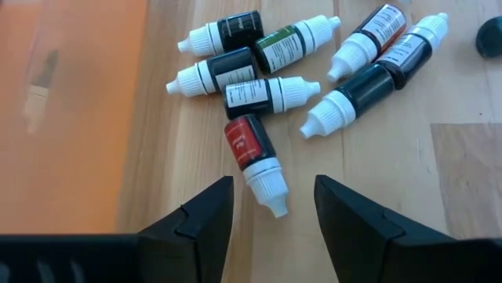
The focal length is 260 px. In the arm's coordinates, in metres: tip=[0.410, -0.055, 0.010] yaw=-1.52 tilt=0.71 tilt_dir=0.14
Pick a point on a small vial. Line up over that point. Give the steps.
Small vial: pixel (262, 97)
Where the gripper would land: (276, 188)
Error right in the picture ≈ -0.005 m
Error up in the picture ≈ 0.042 m
Picture right, in the arm's axes = (cos(yaw), sin(yaw)) = (cos(-1.52), sin(-1.52)) = (0.051, -0.999)
Picture up, in the arm's axes = (-sin(yaw), cos(yaw)) = (0.999, 0.051)
Move = error right × picture right + error up × picture up = -0.005 × (0.051, -0.999) + 0.042 × (0.999, 0.051) = (0.042, 0.007) m
Goal = tip + move = (0.410, -0.055) + (0.042, 0.007) = (0.452, -0.048) m
Distance to move = √(0.042² + 0.007²) = 0.043 m
Lined up to begin with (within 0.02 m)? 0.043 ≥ 0.02, so no
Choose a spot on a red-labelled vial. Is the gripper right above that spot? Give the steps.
Red-labelled vial: pixel (249, 142)
Where the gripper would land: (276, 188)
Error right in the picture ≈ -0.011 m
Error up in the picture ≈ 0.021 m
Picture right, in the arm's axes = (cos(yaw), sin(yaw)) = (cos(-1.52), sin(-1.52)) = (0.051, -0.999)
Picture up, in the arm's axes = (-sin(yaw), cos(yaw)) = (0.999, 0.051)
Move = error right × picture right + error up × picture up = -0.011 × (0.051, -0.999) + 0.021 × (0.999, 0.051) = (0.020, 0.012) m
Goal = tip + move = (0.410, -0.055) + (0.020, 0.012) = (0.430, -0.043) m
Distance to move = √(0.020² + 0.012²) = 0.023 m
Lined up (within 0.02 m)? 0.023 ≥ 0.02, so no
